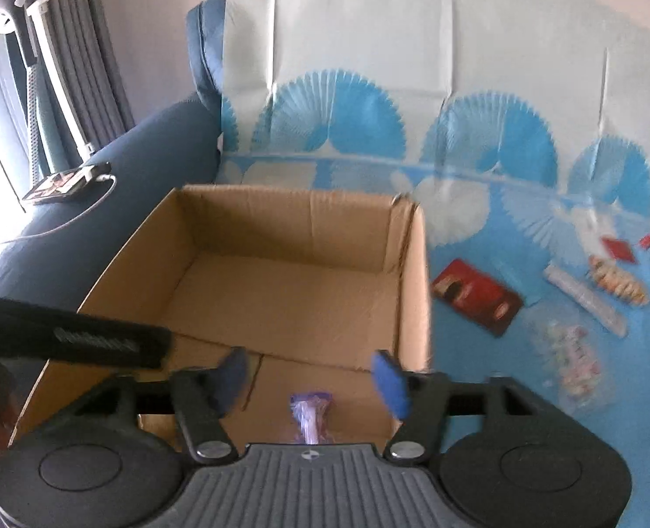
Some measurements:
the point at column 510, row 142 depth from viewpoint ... 48.0 centimetres
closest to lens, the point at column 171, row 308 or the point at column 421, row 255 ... the point at column 421, row 255
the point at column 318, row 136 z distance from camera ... 54.1 centimetres
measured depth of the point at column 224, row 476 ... 4.6 centimetres
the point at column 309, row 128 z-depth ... 53.9 centimetres
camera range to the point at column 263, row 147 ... 56.1 centimetres
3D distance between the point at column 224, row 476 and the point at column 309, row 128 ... 56.4 centimetres
